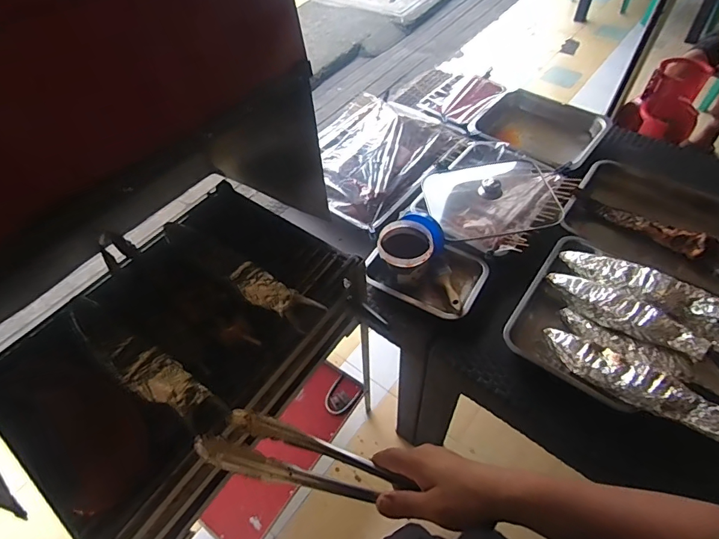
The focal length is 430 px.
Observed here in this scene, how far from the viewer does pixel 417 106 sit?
54.39 inches

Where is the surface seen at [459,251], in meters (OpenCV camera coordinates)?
(0.236, -0.042, 1.012)

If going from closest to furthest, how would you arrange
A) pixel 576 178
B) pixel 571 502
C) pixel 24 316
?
pixel 571 502 → pixel 576 178 → pixel 24 316

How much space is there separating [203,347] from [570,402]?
2.235ft

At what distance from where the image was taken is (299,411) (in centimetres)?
139.7

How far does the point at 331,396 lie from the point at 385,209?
0.655m

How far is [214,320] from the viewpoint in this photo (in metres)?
0.700

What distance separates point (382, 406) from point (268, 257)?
39.29 inches

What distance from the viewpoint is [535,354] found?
91.3 cm

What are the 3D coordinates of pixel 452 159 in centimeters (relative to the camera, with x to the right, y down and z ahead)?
(26.0, -30.9, 120.0)

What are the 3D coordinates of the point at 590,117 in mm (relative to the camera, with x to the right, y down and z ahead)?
(695, -460, 1296)

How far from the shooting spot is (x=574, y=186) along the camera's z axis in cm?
110.3

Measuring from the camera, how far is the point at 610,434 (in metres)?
0.793

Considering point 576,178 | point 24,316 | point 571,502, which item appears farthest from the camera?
point 24,316

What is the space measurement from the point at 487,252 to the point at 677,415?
1.501 ft

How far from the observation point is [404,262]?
0.912 meters

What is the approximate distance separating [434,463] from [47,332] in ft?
2.297

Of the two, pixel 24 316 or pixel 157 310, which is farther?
pixel 24 316

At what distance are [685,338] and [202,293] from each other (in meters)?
0.871

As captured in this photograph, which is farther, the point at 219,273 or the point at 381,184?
the point at 381,184

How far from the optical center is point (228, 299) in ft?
2.370

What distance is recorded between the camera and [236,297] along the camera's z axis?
2.396ft

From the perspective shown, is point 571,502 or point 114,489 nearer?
point 571,502
